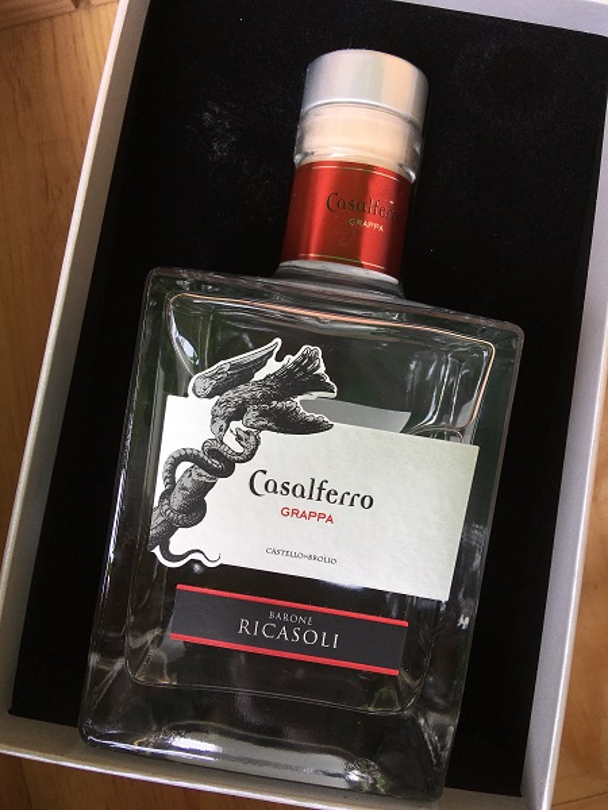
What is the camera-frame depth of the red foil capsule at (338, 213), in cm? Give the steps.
Edge pixels: (289, 208), (406, 224)
Real size parallel to the image plane ≈ 3.5 cm
Size in the image = √((406 - 289)² + (224 - 208)²) = 118 px
Focal length ≈ 680 px
Depth = focal length · real size / size in the image = 680 · 3.5 / 118 = 20.2 cm
